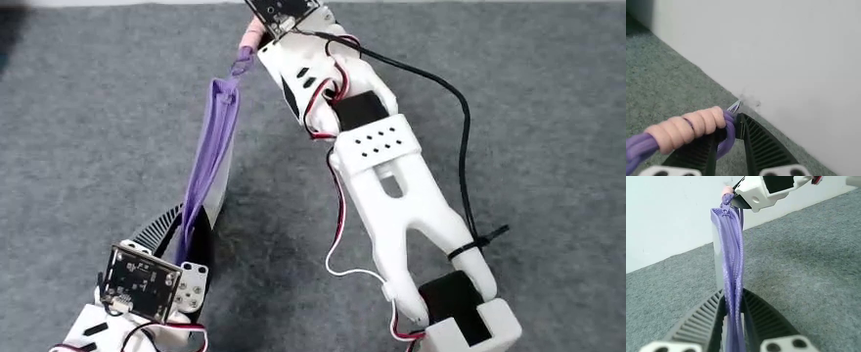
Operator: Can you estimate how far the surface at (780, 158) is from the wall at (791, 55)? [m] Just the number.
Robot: 0.213
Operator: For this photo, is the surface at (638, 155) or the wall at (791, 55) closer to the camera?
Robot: surface at (638, 155)
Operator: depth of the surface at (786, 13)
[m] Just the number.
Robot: 0.239
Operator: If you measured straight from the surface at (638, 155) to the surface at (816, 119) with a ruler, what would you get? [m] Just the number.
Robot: 0.302
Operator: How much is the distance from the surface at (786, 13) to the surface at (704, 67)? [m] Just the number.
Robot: 0.207
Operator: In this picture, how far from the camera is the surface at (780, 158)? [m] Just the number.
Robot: 0.083
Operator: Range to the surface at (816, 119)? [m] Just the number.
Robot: 0.316
